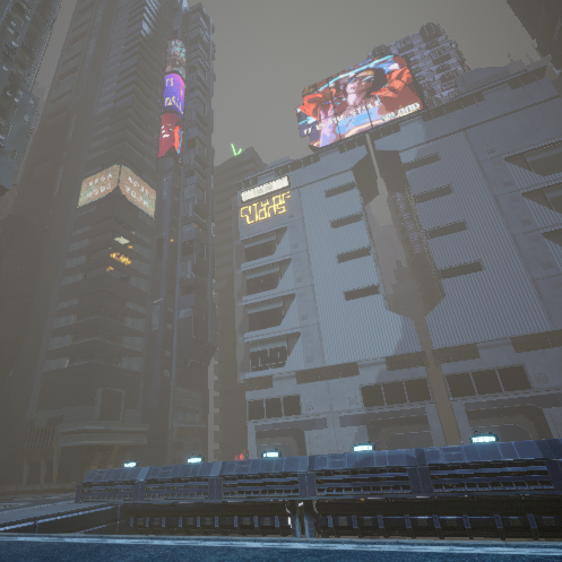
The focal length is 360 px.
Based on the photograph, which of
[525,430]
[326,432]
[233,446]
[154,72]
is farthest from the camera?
[154,72]

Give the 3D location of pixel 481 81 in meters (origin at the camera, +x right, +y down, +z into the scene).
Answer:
(32.15, -32.34, 58.81)

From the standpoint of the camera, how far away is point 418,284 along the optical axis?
257 feet

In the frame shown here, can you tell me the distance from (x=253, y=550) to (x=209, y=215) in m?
61.0

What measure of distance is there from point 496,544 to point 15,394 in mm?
50128

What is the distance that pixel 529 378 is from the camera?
40.7 m

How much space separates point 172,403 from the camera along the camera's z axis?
163 feet

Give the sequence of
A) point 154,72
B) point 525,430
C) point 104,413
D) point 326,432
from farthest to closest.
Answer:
point 154,72 > point 326,432 > point 104,413 > point 525,430

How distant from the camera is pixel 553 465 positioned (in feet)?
57.6

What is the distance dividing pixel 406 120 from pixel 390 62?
1418 centimetres

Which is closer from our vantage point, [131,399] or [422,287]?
[131,399]

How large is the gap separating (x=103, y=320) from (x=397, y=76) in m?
61.2

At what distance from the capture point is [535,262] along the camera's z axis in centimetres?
4412

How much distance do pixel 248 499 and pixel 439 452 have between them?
36.2 feet

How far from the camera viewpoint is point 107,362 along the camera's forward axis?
4586 cm

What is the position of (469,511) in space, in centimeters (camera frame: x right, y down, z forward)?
(909, 1112, 1880)

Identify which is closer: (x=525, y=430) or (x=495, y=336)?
(x=525, y=430)

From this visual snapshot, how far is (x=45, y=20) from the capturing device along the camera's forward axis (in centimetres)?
4809

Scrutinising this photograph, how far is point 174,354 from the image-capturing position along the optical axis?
174 ft

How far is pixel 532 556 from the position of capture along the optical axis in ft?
27.2

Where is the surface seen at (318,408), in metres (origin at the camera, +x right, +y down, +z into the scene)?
(4.61, 16.18, 47.67)

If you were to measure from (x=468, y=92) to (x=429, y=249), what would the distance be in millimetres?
28749
